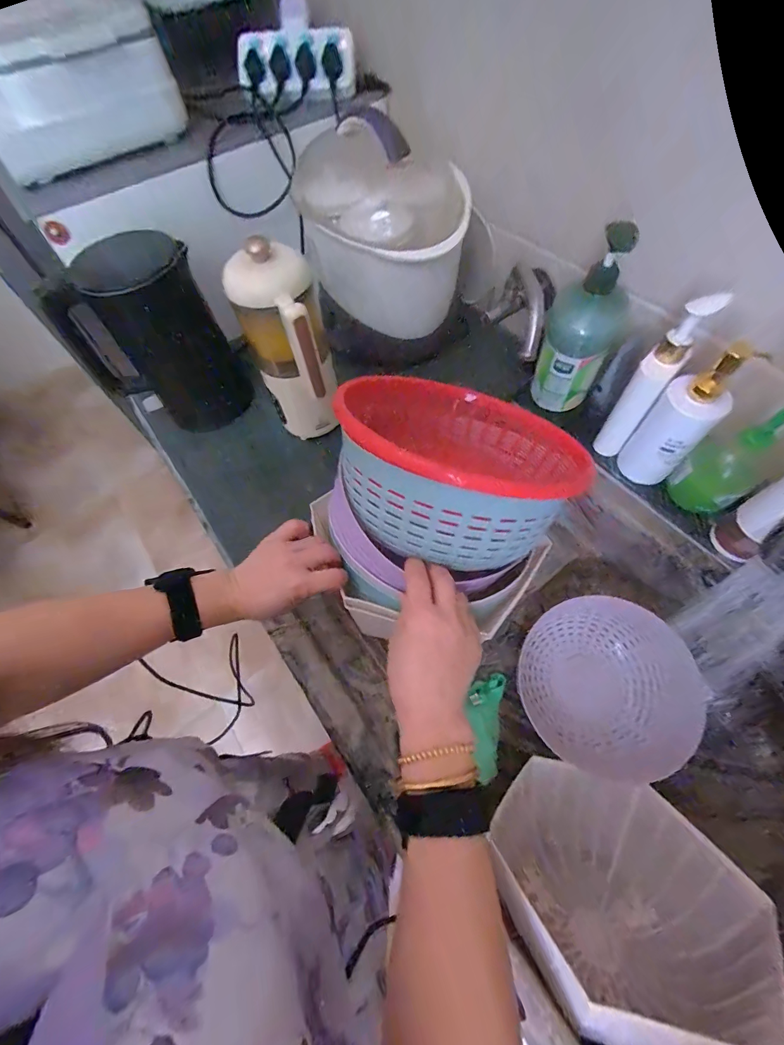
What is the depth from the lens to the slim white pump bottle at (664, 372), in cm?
52.7
